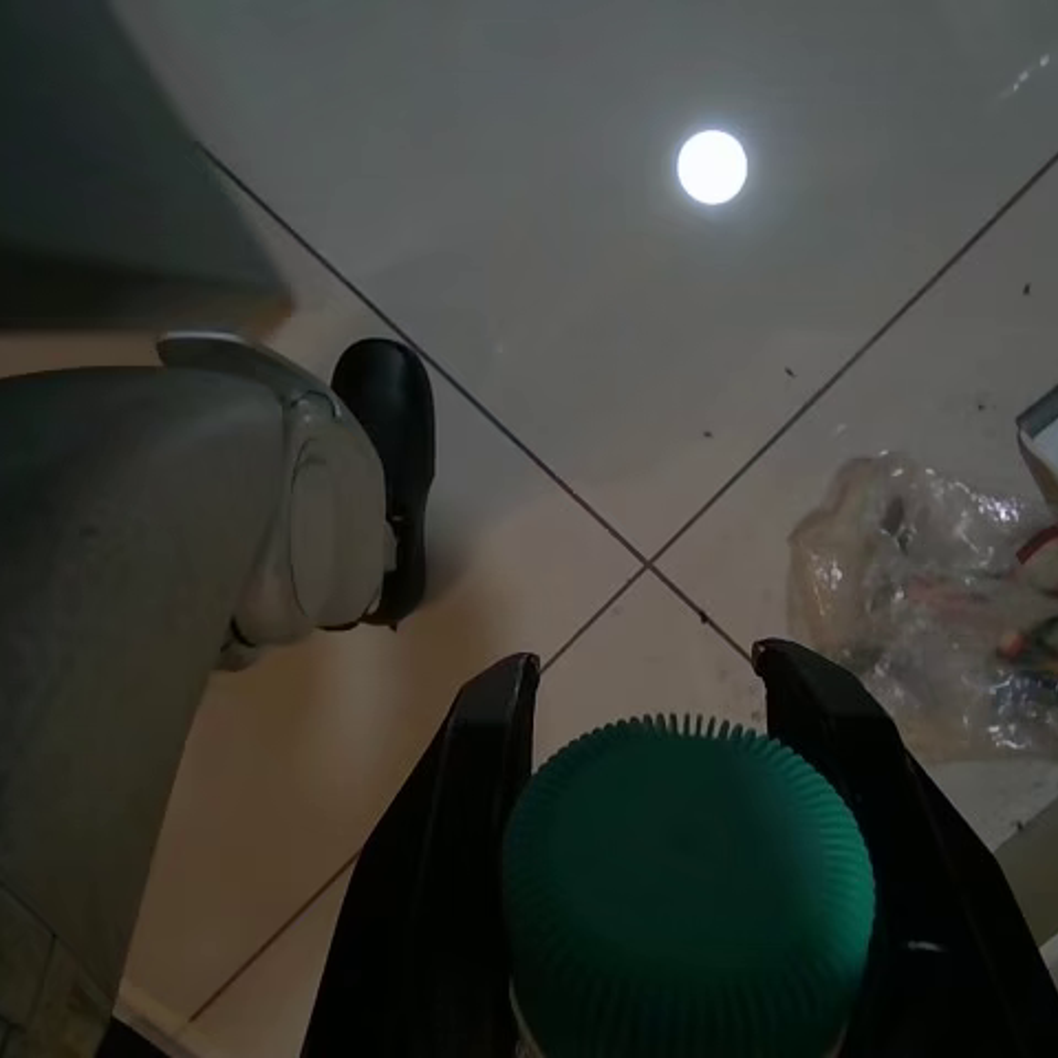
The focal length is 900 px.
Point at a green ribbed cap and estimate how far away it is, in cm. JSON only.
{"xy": [693, 893], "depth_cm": 6.7}
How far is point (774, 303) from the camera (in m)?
0.586
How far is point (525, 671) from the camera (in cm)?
10.2
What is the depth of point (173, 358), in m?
0.290
